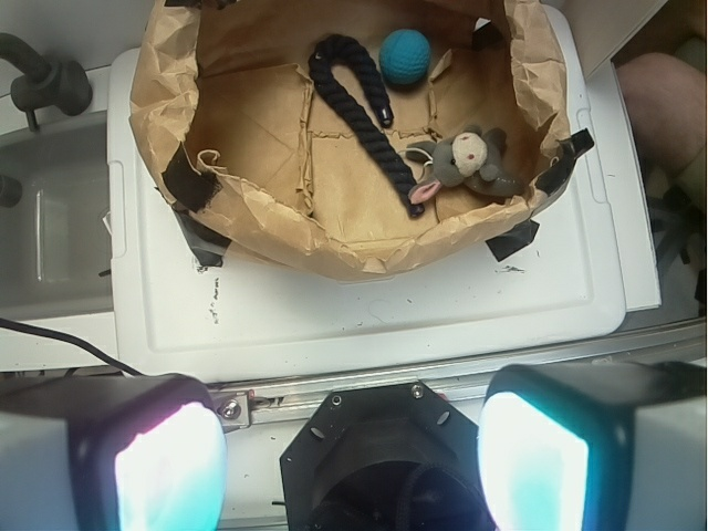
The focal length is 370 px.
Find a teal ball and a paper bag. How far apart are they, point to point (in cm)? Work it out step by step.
Teal ball: pixel (404, 55), depth ~ 27.1 cm
Paper bag: pixel (247, 152), depth ~ 29.3 cm
Gap in the image plane ~ 14.1 cm
Depth gap = 29.3 - 27.1 = 2.2 cm
Total distance = sqrt(gap in the image plane**2 + depth gap**2) = sqrt(14.1**2 + 2.2**2) = 14.3 cm
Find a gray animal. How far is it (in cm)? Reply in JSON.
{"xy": [466, 159], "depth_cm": 25.2}
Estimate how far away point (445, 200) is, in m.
0.284
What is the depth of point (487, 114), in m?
0.296
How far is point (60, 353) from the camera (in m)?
0.293
